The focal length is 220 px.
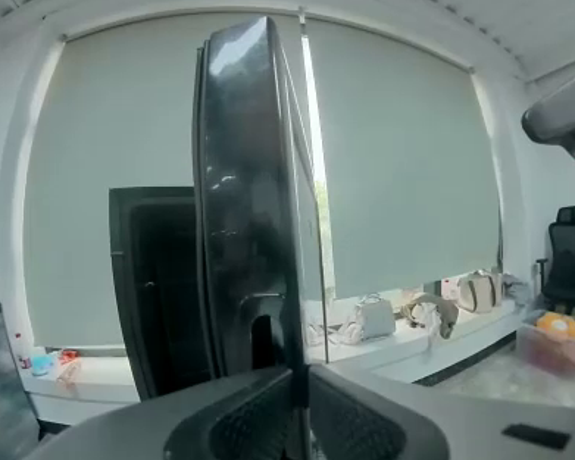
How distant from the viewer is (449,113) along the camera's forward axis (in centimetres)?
149.9

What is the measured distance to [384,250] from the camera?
50.14 inches

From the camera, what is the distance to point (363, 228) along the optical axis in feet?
4.106

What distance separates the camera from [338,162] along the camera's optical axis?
4.100 ft

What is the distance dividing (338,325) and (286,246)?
48.59 inches

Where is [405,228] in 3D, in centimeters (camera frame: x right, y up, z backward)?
(75.1, 2.1, -131.8)

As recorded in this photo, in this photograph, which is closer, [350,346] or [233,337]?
[233,337]

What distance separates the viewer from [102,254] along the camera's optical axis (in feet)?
3.161

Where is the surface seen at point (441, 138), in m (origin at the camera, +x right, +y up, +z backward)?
(1.169, 0.729, -1.453)

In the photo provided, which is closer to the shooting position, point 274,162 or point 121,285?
point 274,162

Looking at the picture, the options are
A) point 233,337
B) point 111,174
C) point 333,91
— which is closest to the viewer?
point 233,337

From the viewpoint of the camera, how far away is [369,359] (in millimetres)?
963

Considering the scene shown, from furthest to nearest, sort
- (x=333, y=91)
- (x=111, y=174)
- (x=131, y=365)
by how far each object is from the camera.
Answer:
1. (x=333, y=91)
2. (x=111, y=174)
3. (x=131, y=365)

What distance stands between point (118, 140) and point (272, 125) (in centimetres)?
136.0

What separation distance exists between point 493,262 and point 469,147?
1.039 metres

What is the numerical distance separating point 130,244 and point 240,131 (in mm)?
316

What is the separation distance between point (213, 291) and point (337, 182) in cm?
121.2

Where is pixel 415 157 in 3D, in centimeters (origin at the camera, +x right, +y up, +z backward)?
(86.9, 51.3, -137.7)

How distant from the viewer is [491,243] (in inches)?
60.66

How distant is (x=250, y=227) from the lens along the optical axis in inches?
4.29

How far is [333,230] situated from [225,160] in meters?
1.134

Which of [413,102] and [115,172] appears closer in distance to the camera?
[115,172]

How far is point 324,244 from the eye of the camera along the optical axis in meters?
1.192
